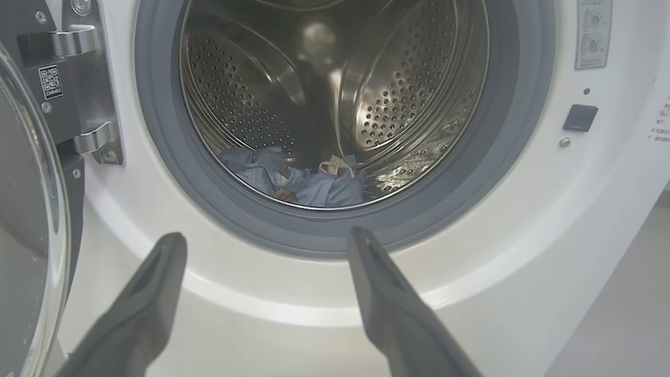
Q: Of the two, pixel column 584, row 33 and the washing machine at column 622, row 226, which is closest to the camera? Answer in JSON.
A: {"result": "pixel column 584, row 33"}
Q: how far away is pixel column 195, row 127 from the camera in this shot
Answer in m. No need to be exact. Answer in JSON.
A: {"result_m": 0.35}
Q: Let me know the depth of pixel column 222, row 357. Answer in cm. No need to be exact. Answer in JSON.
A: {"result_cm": 47}
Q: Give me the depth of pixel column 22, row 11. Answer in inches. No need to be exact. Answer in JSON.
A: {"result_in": 8}
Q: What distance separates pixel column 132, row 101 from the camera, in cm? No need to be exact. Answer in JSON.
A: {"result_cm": 31}
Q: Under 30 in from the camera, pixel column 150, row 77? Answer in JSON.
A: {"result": true}
